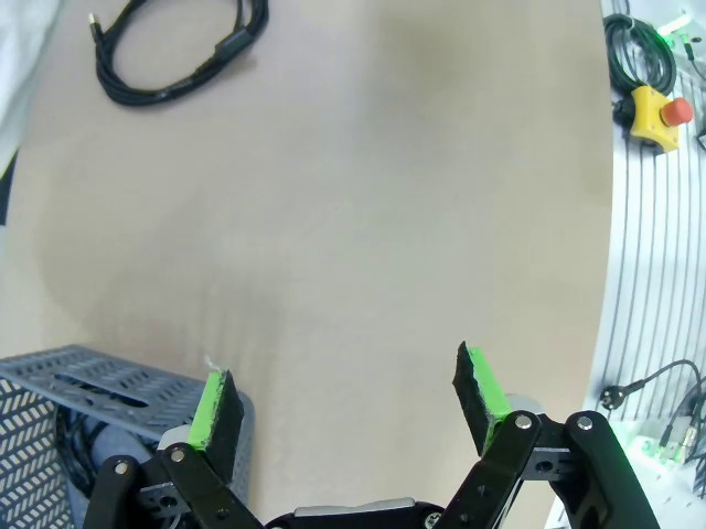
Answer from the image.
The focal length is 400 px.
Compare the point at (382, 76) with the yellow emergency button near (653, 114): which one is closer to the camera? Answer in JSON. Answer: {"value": "point at (382, 76)"}
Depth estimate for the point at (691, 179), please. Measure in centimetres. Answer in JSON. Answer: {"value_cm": 47.4}
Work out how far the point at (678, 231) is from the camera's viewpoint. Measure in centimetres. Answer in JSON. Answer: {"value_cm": 47.6}
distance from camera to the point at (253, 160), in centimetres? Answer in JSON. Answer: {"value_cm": 30.9}
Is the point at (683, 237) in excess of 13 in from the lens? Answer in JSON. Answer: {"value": true}
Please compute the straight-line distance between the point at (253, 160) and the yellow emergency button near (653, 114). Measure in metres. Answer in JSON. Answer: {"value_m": 0.522}
